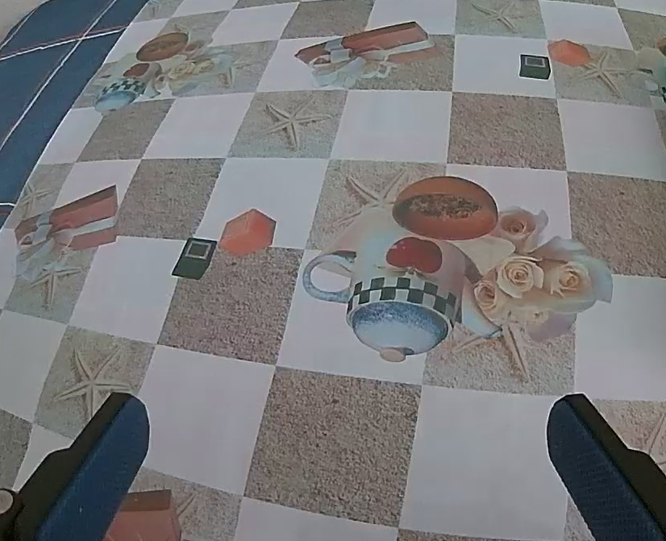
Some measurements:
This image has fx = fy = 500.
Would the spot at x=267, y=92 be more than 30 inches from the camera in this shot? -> no
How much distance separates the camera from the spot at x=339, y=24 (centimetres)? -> 34.9
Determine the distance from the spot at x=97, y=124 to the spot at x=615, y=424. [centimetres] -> 39.3
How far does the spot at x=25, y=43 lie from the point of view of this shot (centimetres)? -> 49.5
